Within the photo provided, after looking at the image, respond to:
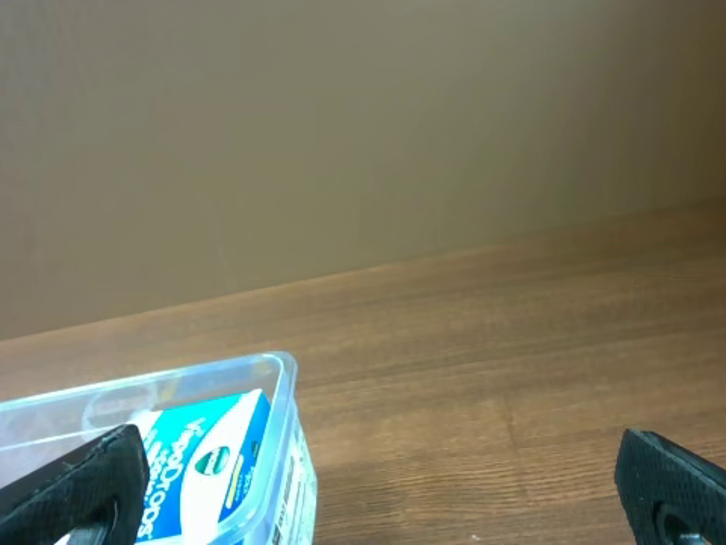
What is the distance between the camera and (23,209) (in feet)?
1.985

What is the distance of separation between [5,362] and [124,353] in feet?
0.589

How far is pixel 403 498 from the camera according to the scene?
0.306 metres

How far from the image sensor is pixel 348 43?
515 mm

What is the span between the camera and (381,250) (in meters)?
0.621

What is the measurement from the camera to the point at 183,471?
0.259 m

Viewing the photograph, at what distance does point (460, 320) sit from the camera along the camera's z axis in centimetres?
47.2

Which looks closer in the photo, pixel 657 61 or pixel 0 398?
pixel 657 61

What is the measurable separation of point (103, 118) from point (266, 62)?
19.3 centimetres

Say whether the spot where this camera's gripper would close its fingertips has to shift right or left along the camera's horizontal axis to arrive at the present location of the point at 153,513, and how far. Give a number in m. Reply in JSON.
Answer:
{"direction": "left", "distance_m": 0.106}

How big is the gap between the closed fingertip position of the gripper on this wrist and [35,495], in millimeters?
57

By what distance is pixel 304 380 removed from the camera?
0.446 metres

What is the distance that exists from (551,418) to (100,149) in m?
0.545

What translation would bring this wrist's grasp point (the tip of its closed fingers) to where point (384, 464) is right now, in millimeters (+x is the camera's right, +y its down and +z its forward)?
(9, 96, 240)

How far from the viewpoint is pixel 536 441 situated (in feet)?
1.049

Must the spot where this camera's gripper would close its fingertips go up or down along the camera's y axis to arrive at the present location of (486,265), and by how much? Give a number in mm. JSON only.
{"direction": "up", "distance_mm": 42}

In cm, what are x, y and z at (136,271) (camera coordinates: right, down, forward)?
(-28.5, -0.1, 64.0)

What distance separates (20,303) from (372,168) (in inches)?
19.39

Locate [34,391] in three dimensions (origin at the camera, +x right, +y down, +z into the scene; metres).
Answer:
(-0.350, 0.127, 0.544)

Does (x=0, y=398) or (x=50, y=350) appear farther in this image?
(x=50, y=350)

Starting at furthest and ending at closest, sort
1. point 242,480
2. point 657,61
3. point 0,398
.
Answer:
point 0,398 → point 657,61 → point 242,480

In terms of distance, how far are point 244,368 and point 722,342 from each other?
35.2 centimetres

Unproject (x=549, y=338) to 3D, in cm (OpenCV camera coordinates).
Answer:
(16.2, 5.7, 41.4)

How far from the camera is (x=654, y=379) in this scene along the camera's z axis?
0.342 metres

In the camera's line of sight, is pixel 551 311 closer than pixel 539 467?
No

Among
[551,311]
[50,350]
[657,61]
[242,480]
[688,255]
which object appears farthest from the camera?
[50,350]

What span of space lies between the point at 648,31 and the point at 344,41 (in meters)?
0.325
